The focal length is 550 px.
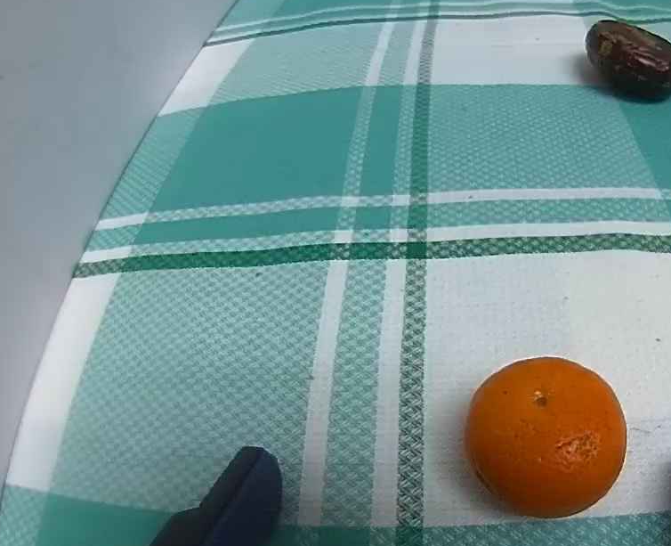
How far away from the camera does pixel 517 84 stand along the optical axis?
21.2 cm

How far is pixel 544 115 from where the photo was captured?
0.194 m

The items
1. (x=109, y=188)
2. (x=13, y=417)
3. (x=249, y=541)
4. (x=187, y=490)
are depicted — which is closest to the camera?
(x=249, y=541)

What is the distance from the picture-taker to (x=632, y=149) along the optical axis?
0.565ft

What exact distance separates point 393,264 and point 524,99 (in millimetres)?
100

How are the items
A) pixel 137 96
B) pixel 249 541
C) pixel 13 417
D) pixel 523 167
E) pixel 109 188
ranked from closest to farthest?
pixel 249 541 < pixel 13 417 < pixel 523 167 < pixel 109 188 < pixel 137 96

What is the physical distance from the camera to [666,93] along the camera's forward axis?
18.4 centimetres

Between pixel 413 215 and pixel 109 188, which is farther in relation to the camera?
pixel 109 188

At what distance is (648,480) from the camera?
3.87 inches

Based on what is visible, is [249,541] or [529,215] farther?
[529,215]

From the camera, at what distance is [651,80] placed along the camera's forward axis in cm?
18.0

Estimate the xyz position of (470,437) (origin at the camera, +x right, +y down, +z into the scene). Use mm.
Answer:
(25, 32, 100)

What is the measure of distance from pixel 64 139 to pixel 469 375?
0.161m

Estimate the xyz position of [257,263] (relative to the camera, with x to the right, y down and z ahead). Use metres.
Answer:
(-0.024, -0.003, 0.168)

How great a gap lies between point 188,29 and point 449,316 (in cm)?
23.4

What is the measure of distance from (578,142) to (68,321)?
18.8 centimetres

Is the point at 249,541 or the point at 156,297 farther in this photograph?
the point at 156,297

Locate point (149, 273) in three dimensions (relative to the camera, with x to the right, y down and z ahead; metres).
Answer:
(-0.062, 0.000, 0.176)

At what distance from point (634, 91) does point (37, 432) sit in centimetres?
24.3

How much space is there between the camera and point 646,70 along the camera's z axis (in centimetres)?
17.9

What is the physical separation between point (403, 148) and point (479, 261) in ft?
0.204

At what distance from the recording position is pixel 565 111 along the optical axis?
19.3 cm

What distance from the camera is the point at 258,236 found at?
0.581ft
